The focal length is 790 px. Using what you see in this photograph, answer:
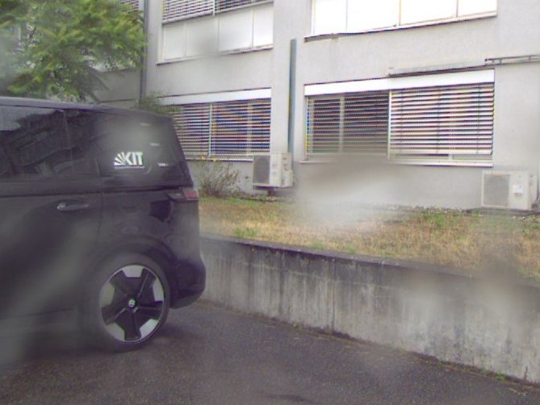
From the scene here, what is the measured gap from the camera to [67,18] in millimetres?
15440

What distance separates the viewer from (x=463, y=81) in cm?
1247

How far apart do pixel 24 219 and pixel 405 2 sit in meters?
9.28

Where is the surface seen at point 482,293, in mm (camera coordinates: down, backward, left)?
(617, -5654, -1515)

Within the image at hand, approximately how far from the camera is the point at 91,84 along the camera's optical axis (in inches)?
840

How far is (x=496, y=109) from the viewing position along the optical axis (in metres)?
11.8

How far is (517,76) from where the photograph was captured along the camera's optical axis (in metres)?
11.5

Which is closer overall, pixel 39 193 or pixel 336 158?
pixel 39 193

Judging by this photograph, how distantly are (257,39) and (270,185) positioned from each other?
3.05 metres

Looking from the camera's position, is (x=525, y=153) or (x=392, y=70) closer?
(x=525, y=153)

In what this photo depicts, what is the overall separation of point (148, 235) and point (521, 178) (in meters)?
6.65

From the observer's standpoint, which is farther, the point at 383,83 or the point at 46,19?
the point at 46,19

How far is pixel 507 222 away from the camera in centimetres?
956

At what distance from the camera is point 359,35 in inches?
547

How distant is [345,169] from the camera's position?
1426cm

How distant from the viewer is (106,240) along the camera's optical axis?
6295 millimetres

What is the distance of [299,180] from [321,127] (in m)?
1.08

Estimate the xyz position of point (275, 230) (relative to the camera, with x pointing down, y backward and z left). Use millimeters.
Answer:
(270, -8200, -65)

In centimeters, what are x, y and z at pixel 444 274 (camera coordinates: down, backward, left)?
(52, -599, -131)

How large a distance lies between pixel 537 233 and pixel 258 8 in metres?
9.46

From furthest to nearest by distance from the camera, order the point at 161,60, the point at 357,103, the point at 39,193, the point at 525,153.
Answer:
1. the point at 161,60
2. the point at 357,103
3. the point at 525,153
4. the point at 39,193

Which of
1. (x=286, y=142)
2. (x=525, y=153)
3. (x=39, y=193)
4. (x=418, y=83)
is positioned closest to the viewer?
(x=39, y=193)

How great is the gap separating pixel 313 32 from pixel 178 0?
4650 millimetres
